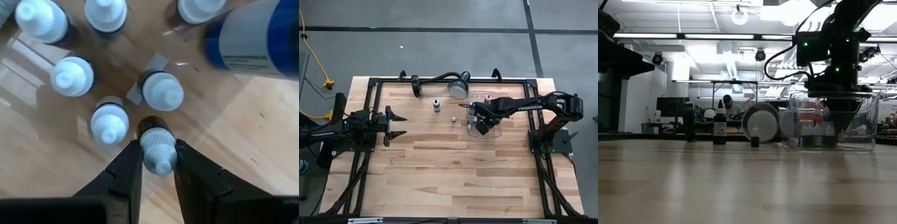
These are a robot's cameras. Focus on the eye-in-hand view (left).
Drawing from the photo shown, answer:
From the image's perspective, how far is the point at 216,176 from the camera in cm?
7.0

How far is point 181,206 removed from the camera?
0.293 feet

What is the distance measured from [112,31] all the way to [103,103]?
0.04m

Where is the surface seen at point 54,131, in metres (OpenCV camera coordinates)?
(-0.060, 0.012, 0.138)

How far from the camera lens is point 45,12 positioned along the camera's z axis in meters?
0.08

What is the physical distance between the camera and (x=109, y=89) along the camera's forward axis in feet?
0.45

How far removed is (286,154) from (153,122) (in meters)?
0.11

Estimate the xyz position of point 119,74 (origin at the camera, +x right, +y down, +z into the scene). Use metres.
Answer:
(-0.018, -0.023, 0.137)

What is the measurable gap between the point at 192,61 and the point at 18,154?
12.4 centimetres

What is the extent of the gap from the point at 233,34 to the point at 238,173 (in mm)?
103

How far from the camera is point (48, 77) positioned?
13.1cm

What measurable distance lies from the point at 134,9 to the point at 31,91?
0.256 ft

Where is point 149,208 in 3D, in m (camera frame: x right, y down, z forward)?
(0.000, 0.068, 0.160)

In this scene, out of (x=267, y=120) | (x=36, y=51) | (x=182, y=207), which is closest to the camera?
(x=182, y=207)

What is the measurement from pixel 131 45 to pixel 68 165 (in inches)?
3.39

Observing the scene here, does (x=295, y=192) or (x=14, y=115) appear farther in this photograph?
(x=295, y=192)

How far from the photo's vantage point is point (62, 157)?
0.14m

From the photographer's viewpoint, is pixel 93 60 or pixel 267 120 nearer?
pixel 93 60

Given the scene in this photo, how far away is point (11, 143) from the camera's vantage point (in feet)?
0.44

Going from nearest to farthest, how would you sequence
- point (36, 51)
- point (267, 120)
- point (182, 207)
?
1. point (182, 207)
2. point (36, 51)
3. point (267, 120)

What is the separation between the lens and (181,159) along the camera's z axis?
86mm

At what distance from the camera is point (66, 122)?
5.44 inches

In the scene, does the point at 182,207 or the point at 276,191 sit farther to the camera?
the point at 276,191
